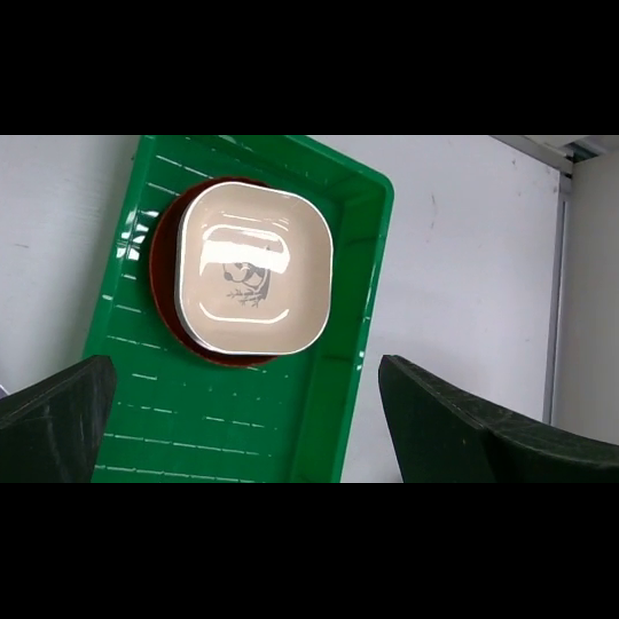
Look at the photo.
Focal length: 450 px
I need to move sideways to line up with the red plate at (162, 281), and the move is 0.079 metres left.
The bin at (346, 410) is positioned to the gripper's right.
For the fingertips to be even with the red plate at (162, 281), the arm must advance 0.182 metres.
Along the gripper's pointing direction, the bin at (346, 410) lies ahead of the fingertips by 0.113 metres.
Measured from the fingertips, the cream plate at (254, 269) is 0.268 metres away.
